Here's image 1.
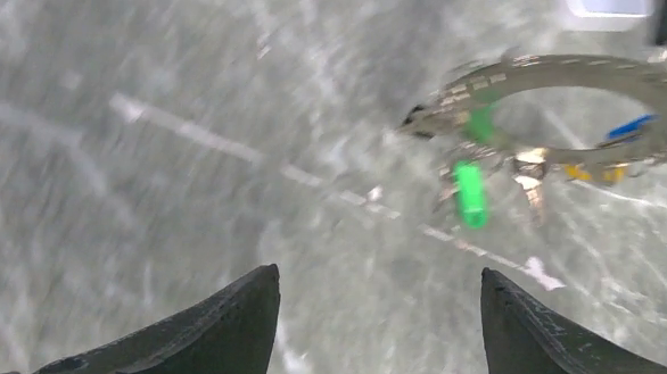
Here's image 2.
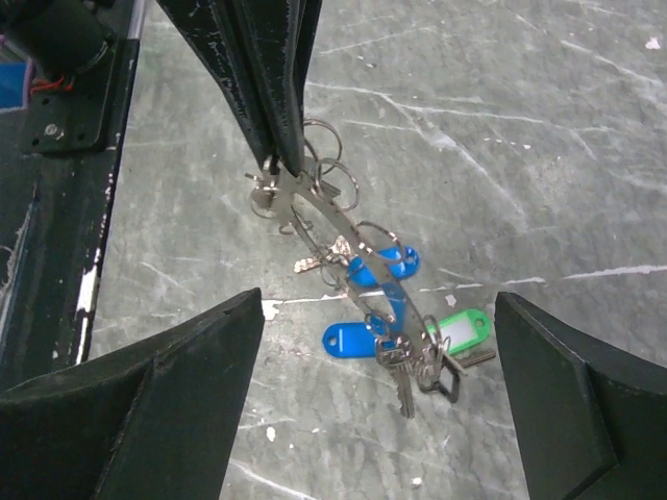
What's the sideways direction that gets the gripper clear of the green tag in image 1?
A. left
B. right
A. left
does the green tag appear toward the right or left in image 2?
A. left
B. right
B. right
